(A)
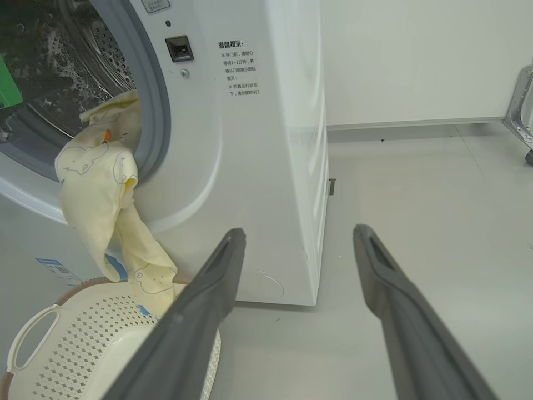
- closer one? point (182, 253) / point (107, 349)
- Point (182, 253).
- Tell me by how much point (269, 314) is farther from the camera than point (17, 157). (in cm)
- Approximately 11.5 cm.
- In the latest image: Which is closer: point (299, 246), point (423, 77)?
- Point (299, 246).
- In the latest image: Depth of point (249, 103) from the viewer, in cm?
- Approximately 26.7 cm.
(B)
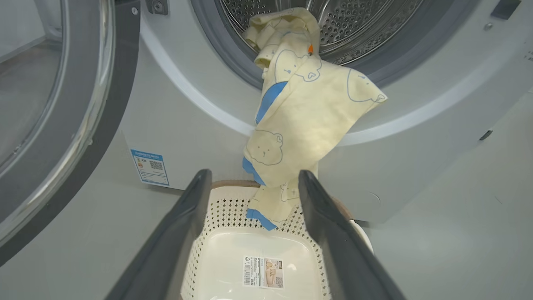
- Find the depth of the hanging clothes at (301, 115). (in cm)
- Approximately 30.7 cm.
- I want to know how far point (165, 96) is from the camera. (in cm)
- Approximately 33.9 cm.
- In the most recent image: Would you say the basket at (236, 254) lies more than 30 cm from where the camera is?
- Yes.
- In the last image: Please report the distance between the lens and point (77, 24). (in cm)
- Approximately 14.5 cm.
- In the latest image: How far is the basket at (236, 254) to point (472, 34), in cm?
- Approximately 51.2 cm.
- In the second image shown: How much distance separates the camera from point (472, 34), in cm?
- Approximately 26.7 cm.
